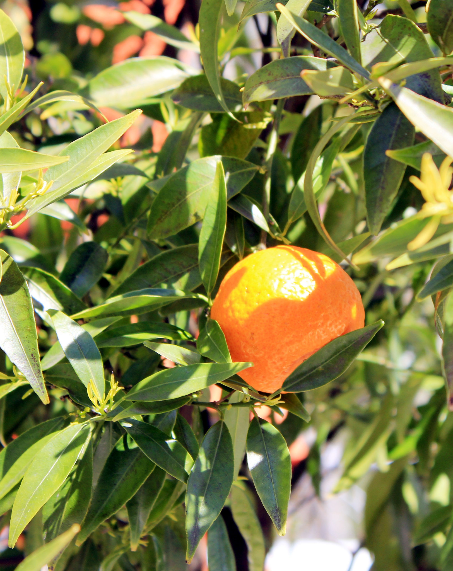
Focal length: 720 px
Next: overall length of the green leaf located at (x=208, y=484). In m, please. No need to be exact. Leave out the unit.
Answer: 0.06
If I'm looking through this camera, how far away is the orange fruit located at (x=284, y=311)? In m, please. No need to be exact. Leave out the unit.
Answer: 0.32
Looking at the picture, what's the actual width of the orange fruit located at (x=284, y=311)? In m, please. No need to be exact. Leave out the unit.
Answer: 0.06
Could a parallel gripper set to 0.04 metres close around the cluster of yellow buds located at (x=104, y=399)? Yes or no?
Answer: yes
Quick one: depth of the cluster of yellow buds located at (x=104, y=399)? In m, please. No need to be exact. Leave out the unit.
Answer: 0.32
